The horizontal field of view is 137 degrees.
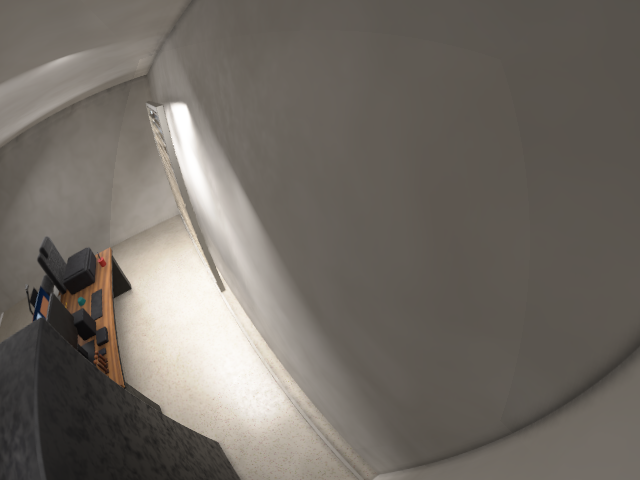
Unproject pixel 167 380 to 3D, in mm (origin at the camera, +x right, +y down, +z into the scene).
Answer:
(-1614, 1487, 2235)

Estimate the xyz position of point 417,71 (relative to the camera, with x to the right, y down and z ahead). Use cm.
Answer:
(11.0, -18.9, 24.5)

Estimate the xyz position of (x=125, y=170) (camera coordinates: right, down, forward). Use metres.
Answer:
(-3.471, -1.240, 3.778)

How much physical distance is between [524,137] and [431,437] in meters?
0.778

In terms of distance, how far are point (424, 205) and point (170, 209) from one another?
5.399 m

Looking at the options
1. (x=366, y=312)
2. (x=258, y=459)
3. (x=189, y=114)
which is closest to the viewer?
(x=366, y=312)

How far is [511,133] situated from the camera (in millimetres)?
196

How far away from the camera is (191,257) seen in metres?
3.798

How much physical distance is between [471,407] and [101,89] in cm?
495.8

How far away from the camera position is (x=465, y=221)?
0.286 m

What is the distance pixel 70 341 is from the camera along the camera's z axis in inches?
56.14

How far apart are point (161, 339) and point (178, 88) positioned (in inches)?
106.39

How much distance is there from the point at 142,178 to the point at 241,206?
4.306 meters

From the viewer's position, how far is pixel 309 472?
159.0 centimetres

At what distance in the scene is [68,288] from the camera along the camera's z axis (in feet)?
6.936

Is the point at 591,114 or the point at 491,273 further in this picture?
the point at 491,273

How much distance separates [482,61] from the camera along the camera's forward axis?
0.182 meters

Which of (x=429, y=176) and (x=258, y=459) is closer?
(x=429, y=176)

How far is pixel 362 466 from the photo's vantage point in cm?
160.5

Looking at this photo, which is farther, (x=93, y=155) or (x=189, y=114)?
(x=93, y=155)

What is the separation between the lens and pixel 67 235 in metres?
3.425

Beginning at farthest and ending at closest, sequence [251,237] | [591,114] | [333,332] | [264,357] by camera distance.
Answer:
[264,357] → [251,237] → [333,332] → [591,114]

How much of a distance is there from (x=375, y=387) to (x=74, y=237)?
5.598m
